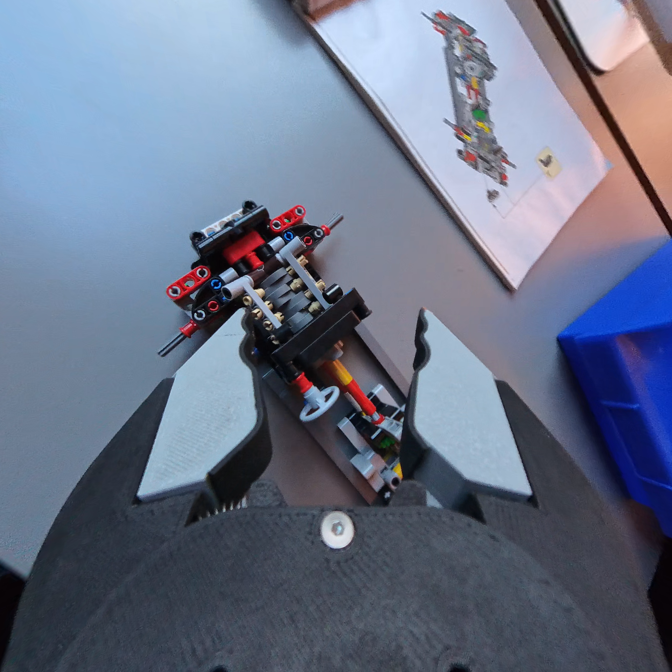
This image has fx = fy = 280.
<question>What's the distance from my viewpoint to the point at (402, 650) (m)?</question>
<answer>About 0.038 m.</answer>
<question>which one closer to camera, the point at (573, 203) or the point at (322, 61)?</question>
<answer>The point at (322, 61).</answer>
<question>Distance of the point at (316, 150) from the lens (m)?</question>
<answer>About 0.196 m.</answer>
<question>What is the distance between the camera and the point at (525, 168) (m)?</question>
<answer>About 0.256 m.</answer>
